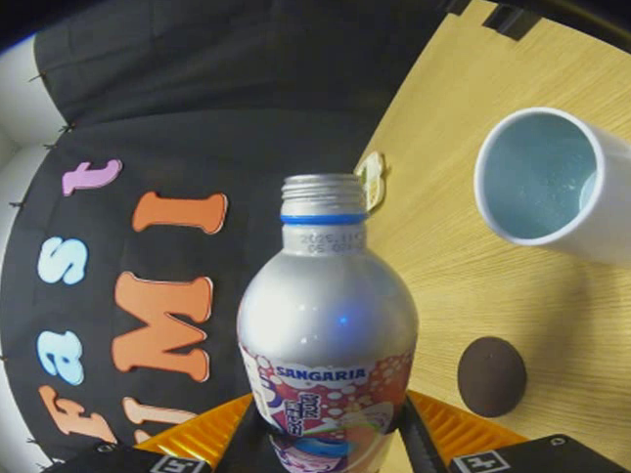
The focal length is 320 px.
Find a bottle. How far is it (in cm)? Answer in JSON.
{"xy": [327, 309], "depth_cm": 9.1}
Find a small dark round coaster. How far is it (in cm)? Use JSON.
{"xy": [492, 365], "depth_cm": 20.8}
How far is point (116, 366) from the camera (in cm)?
65.7
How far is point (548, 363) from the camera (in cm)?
15.2
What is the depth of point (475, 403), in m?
0.22
